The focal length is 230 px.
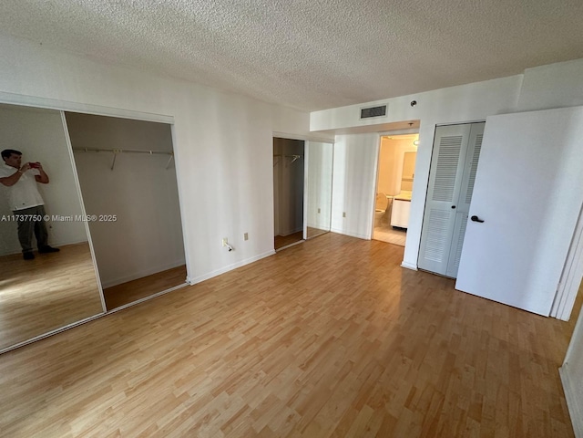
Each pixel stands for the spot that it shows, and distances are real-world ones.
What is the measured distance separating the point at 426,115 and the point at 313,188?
2.71 meters

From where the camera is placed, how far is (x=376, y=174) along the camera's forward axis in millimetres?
4375

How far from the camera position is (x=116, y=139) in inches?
108

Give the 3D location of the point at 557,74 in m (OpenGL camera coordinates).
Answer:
(2.47, 1.34, -2.13)

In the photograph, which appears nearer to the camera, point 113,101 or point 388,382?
point 388,382

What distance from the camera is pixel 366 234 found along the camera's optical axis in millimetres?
4707

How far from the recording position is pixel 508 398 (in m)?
1.51

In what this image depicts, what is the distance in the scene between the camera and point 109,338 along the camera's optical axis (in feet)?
6.72

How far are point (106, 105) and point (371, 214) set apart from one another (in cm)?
423

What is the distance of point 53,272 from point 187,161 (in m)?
1.69

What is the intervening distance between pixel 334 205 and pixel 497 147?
303 centimetres

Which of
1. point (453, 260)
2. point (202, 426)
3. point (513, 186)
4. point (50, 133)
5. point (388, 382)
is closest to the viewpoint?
point (202, 426)

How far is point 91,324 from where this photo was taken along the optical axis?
222cm

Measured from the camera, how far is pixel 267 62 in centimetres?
209

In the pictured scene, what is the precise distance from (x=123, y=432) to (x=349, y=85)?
3.53 m

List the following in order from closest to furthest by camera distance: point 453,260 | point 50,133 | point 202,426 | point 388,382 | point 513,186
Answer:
point 202,426 → point 388,382 → point 50,133 → point 513,186 → point 453,260

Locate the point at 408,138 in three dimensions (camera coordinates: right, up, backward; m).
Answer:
(3.14, 2.16, -6.15)

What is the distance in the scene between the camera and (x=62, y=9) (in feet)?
4.55

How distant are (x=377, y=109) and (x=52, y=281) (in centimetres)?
438

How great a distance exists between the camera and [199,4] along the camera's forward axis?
1.34 metres

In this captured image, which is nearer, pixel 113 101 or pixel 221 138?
pixel 113 101

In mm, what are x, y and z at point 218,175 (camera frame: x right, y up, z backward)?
(-963, 568, -3012)
